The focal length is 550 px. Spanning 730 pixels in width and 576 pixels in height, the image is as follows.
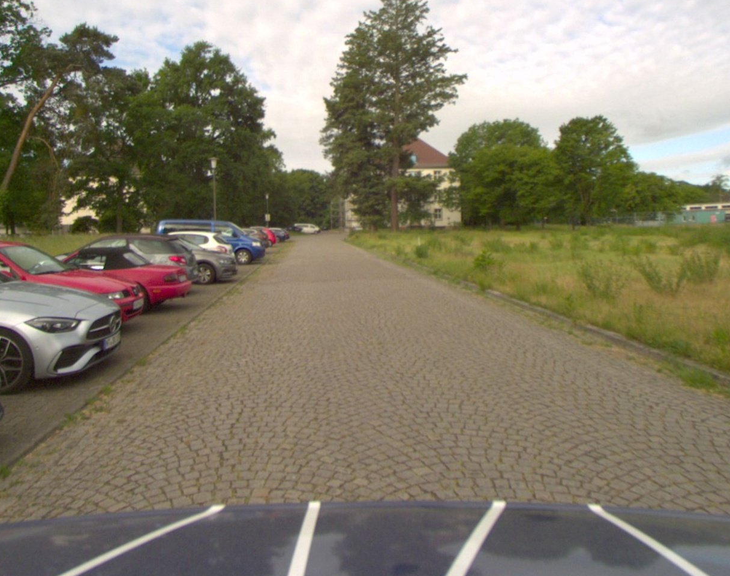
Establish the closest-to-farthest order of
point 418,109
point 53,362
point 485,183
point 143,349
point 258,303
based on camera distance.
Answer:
point 53,362 < point 143,349 < point 258,303 < point 418,109 < point 485,183

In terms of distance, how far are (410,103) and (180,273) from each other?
55.3 meters

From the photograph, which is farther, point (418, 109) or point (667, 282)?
point (418, 109)

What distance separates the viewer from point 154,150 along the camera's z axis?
5846 centimetres

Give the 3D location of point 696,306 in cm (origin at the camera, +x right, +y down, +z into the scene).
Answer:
(583, 27, 1038)

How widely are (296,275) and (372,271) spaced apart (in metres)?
2.58

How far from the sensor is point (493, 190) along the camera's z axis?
2723 inches

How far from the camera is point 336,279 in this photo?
1608cm

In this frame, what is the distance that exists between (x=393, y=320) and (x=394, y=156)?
5677cm

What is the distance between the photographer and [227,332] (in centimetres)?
887

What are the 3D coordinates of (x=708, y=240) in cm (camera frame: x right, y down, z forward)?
(1519, -222, 2580)

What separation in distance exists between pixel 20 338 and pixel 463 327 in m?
6.04

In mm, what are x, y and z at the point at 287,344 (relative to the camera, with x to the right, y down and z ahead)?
(-1130, 789, 7773)

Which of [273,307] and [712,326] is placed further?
[273,307]

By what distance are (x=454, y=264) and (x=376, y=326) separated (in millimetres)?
9416

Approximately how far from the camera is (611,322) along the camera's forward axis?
8.04 metres

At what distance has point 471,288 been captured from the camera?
13.8 m

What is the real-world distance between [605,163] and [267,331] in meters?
52.1

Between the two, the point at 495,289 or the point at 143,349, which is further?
the point at 495,289

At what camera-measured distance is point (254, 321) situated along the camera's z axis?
974 centimetres

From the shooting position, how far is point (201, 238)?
709 inches

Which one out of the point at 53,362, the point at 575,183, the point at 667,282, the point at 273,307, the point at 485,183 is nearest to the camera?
the point at 53,362

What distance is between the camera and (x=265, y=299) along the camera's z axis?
1257 cm
